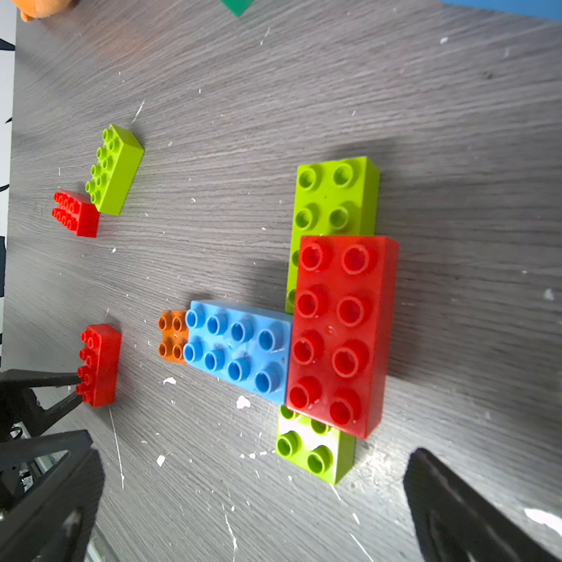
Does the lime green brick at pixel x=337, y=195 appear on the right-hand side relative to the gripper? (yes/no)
yes
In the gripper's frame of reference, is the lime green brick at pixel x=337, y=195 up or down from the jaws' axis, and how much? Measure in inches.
Go 2.4 in up.
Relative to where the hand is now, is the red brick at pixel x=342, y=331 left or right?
It's right for the red brick at pixel x=342, y=331.
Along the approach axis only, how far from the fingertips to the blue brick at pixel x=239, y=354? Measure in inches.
2.1 in or so.
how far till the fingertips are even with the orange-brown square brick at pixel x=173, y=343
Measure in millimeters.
105 mm forward.
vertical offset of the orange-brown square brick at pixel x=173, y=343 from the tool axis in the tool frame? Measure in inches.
It's 1.5 in down in the gripper's frame.
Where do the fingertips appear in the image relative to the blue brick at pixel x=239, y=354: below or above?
The fingertips appear below the blue brick at pixel x=239, y=354 in the image.
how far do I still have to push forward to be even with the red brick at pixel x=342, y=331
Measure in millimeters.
That'd be 31 mm.
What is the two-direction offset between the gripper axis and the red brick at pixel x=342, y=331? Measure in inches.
It's 1.1 in to the right and 0.9 in up in the gripper's frame.
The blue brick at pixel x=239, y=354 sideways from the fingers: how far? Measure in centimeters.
Should be 1.0 cm to the left.
